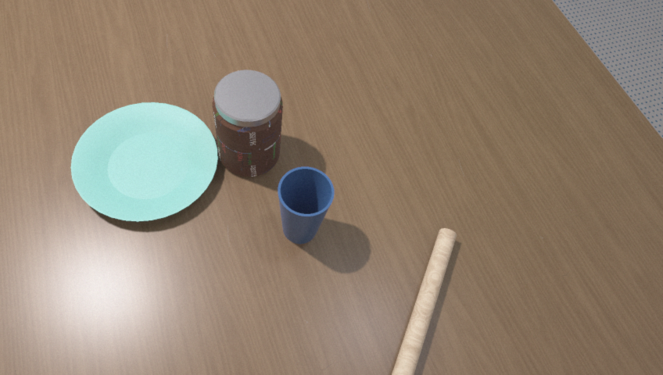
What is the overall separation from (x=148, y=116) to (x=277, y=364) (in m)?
0.398

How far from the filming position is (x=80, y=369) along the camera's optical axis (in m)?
0.570

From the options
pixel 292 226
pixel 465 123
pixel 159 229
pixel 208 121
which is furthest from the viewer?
pixel 465 123

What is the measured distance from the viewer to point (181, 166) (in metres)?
0.708

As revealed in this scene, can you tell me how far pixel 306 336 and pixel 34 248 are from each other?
36.1cm

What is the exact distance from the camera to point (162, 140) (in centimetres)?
72.5

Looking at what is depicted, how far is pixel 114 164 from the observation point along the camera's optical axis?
69.6 centimetres

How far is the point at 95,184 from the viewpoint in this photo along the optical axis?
66.9 cm

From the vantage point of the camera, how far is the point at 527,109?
2.785 ft

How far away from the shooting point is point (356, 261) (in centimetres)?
67.6

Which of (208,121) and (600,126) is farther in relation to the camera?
(600,126)

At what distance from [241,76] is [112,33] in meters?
0.326

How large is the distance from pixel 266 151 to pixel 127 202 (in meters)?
0.198

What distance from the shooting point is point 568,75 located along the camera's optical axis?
0.902 m

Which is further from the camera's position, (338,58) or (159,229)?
(338,58)

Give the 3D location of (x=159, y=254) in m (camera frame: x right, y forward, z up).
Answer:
(-0.223, 0.646, -0.087)

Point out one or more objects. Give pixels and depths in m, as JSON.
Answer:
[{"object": "cup", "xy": [305, 199], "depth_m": 0.666}, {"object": "plate", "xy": [144, 162], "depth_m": 0.704}, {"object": "jar", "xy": [248, 122], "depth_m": 0.604}]

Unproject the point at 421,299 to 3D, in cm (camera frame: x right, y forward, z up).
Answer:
(11.6, 63.7, -14.4)
